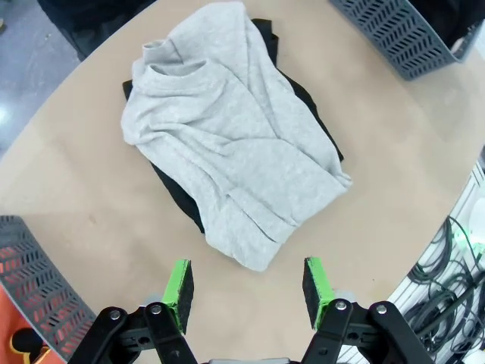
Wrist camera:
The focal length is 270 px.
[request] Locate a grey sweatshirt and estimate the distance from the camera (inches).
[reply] [235, 152], 12 in
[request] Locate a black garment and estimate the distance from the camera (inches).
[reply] [175, 192], 13 in
